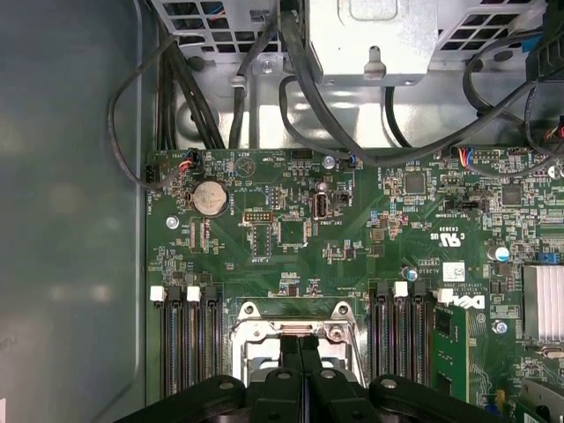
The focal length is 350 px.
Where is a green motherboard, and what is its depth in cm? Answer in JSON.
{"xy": [296, 233], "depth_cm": 21.0}
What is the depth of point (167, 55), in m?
0.22
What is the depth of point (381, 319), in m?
0.20
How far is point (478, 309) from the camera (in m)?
0.21
